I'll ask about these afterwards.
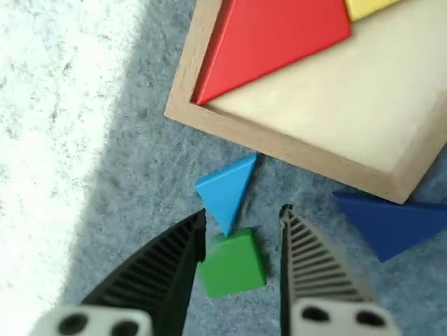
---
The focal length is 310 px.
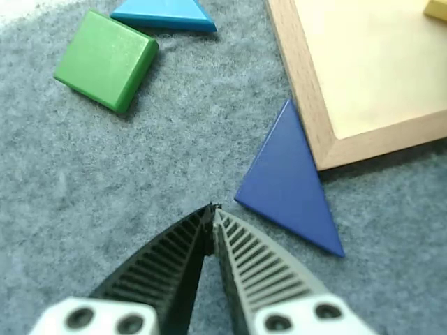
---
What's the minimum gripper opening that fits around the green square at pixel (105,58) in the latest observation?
35 mm
